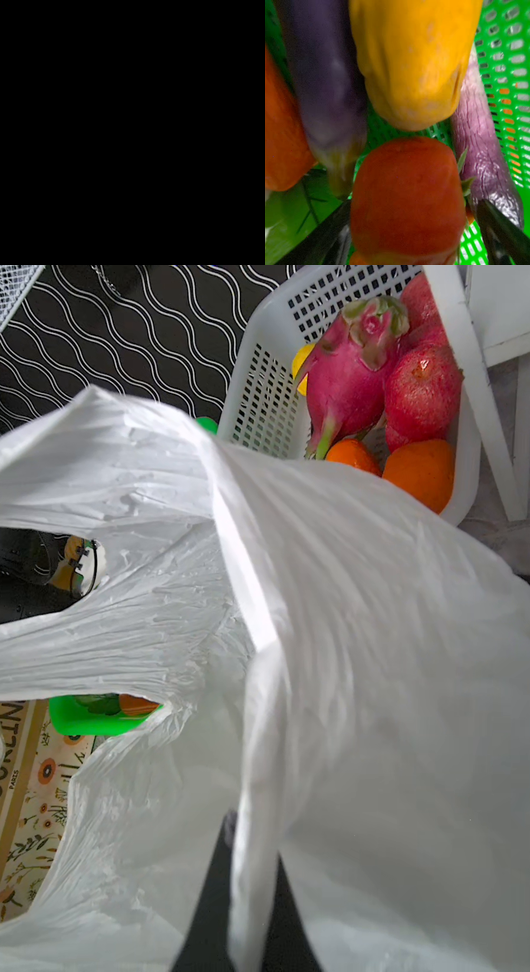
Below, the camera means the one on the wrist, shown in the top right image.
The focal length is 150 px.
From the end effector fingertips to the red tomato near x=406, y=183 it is 3.8 cm.
